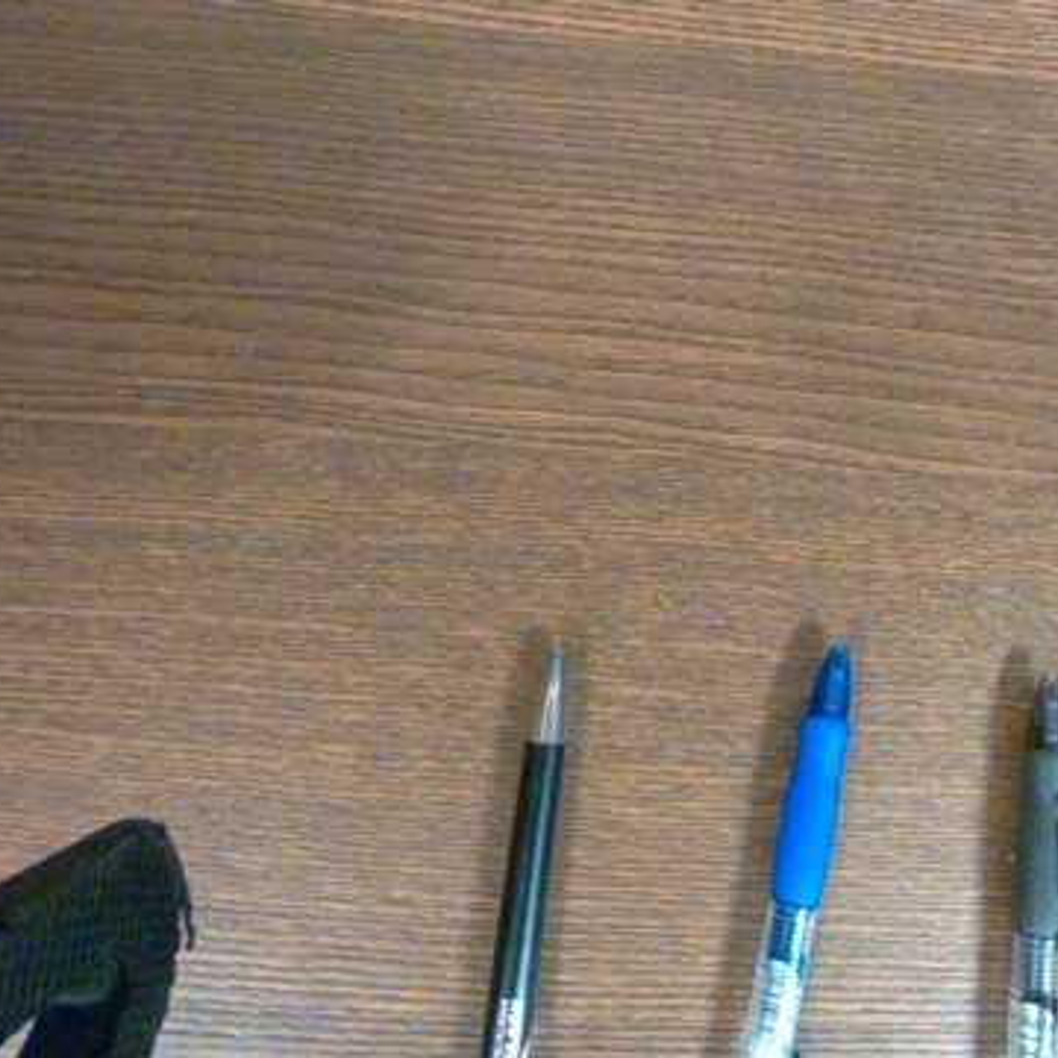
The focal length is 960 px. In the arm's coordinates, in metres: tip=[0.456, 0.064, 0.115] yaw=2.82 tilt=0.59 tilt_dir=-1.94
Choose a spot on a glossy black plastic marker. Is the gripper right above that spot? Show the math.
Glossy black plastic marker: pixel (536, 797)
Spot straight below the gripper: (639, 752)
Error right in the image ≈ -0.022 m
Error up in the image ≈ -0.009 m
Image right, in the arm's axes = (cos(yaw), sin(yaw)) = (cos(2.82), sin(2.82)) = (-0.949, 0.316)
Image up, in the arm's axes = (-sin(yaw), cos(yaw)) = (-0.316, -0.949)
Move = error right × image right + error up × image up = -0.022 × (-0.949, 0.316) + (-0.009) × (-0.316, -0.949) = (0.024, 0.002) m
New position = tip + move = (0.456, 0.064) + (0.024, 0.002) = (0.480, 0.066) m
Length of the move = √(0.024² + 0.002²) = 0.024 m
Lined up (within 0.02 m)? 0.024 ≥ 0.02, so no
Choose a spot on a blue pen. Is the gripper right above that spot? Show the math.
Blue pen: pixel (812, 809)
Spot straight below the gripper: (639, 752)
Error right in the image ≈ 0.038 m
Error up in the image ≈ -0.012 m
Image right, in the arm's axes = (cos(yaw), sin(yaw)) = (cos(2.82), sin(2.82)) = (-0.949, 0.316)
Image up, in the arm's axes = (-sin(yaw), cos(yaw)) = (-0.316, -0.949)
Move = error right × image right + error up × image up = 0.038 × (-0.949, 0.316) + (-0.012) × (-0.316, -0.949) = (-0.032, 0.023) m
New position = tip + move = (0.456, 0.064) + (-0.032, 0.023) = (0.424, 0.087) m
Length of the move = √((-0.032)² + 0.023²) = 0.039 m
Lined up (within 0.02 m)? 0.039 ≥ 0.02, so no
